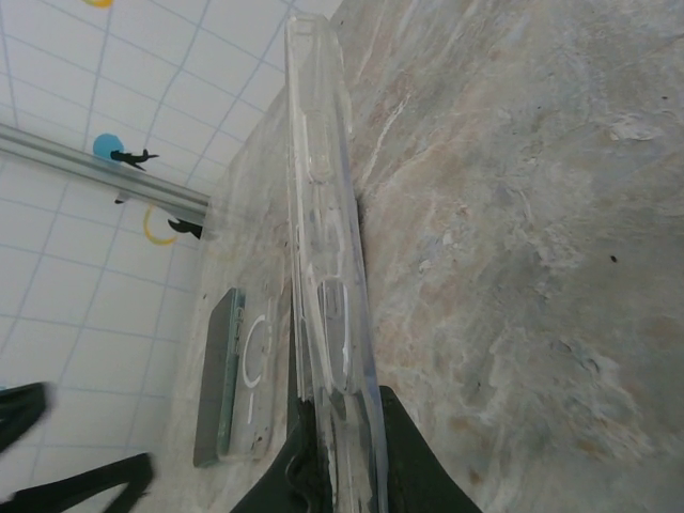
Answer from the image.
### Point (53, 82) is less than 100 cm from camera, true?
yes

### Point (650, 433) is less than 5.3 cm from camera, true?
no

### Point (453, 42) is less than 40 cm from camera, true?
yes

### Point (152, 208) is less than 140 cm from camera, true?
yes

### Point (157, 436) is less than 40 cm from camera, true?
no

